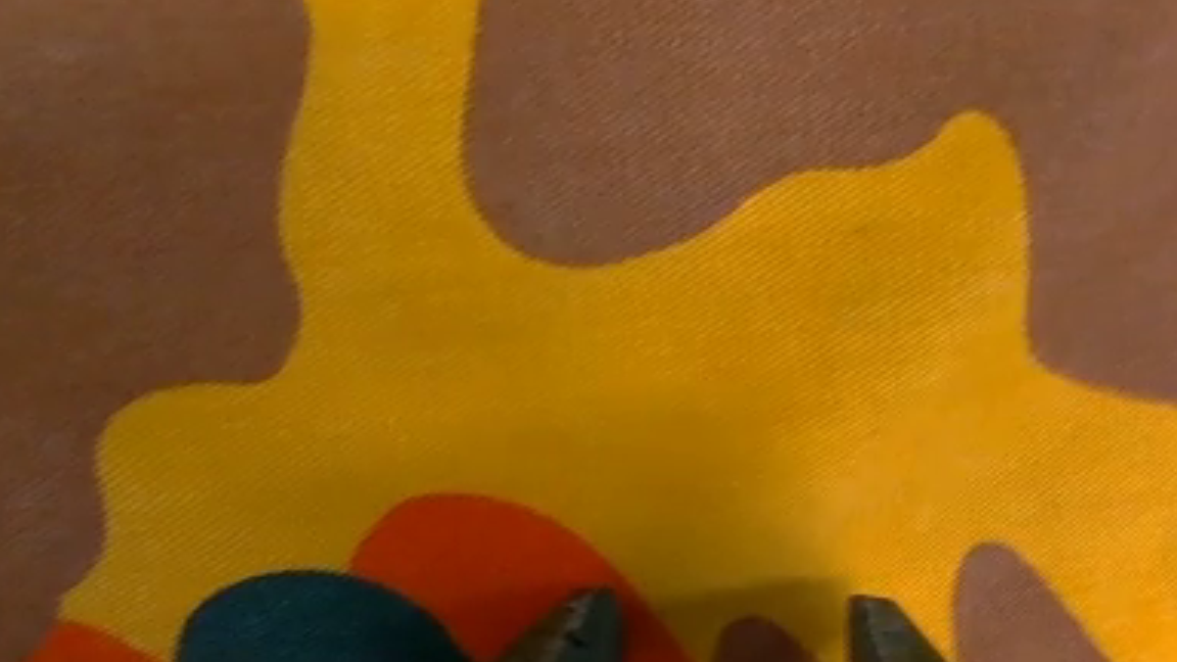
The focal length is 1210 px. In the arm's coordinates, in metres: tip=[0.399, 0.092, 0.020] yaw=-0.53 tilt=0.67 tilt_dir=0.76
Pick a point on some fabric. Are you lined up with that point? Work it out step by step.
Fabric: pixel (1138, 209)
Going straight down, the gripper lands at: (727, 623)
Offset right in the picture ≈ 0.050 m
Offset up in the picture ≈ 0.050 m
Picture right, in the arm's axes = (cos(yaw), sin(yaw)) = (cos(-0.53), sin(-0.53)) = (0.863, -0.506)
Picture up, in the arm's axes = (-sin(yaw), cos(yaw)) = (0.506, 0.863)
Move = offset right · picture right + offset up · picture up = 0.050 · (0.863, -0.506) + 0.050 · (0.506, 0.863) = (0.068, 0.018) m
Target = tip + move = (0.399, 0.092) + (0.068, 0.018) = (0.467, 0.110) m
Length of the move = √(0.068² + 0.018²) = 0.070 m
Lined up (within 0.02 m)? 0.070 ≥ 0.02, so no
